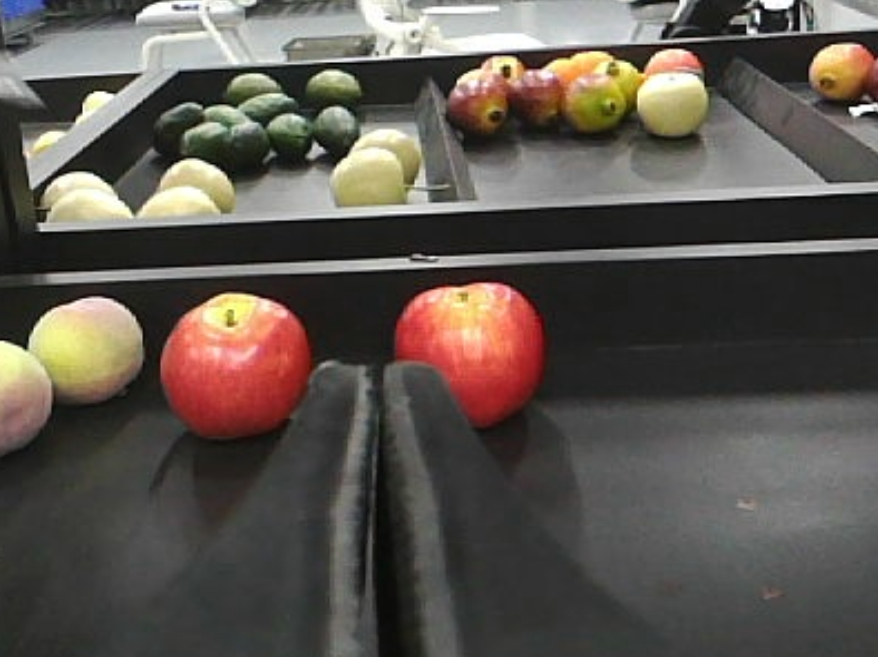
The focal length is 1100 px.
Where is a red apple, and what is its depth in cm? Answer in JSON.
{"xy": [237, 350], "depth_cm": 69.6}
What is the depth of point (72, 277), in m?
0.855
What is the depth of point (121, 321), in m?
0.796
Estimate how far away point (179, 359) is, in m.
0.705
